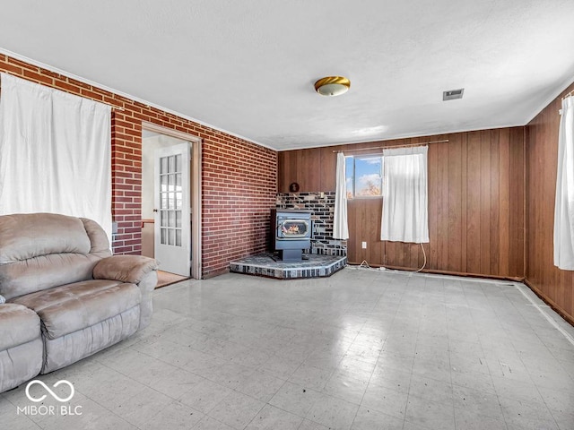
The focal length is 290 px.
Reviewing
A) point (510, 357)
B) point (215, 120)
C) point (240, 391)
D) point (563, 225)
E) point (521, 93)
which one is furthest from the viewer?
point (215, 120)

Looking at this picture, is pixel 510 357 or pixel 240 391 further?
pixel 510 357

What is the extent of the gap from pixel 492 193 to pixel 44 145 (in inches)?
217

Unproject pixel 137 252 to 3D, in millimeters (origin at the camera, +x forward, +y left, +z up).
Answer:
(3301, 1703, -425)

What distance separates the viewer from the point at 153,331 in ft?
8.03

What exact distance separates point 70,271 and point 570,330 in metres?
4.21

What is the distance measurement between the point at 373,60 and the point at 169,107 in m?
2.44

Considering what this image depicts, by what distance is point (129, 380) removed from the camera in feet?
5.82

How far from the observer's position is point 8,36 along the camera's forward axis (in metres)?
2.07

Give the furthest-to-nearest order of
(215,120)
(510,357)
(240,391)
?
(215,120) > (510,357) > (240,391)

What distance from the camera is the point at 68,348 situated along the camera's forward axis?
6.00ft

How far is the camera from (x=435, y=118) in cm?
388

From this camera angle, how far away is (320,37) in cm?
205

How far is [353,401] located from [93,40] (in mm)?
2950

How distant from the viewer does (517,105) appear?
335 cm

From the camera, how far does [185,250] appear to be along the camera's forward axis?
4.32 meters

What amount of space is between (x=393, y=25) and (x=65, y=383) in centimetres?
305

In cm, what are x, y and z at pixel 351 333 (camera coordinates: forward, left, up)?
(243, -54, -100)

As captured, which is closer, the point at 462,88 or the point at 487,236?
the point at 462,88

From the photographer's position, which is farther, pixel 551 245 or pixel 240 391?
pixel 551 245

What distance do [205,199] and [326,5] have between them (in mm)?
3081

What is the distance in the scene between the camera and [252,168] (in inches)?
208

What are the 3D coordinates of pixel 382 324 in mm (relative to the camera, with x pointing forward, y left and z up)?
(2621, -865, -995)
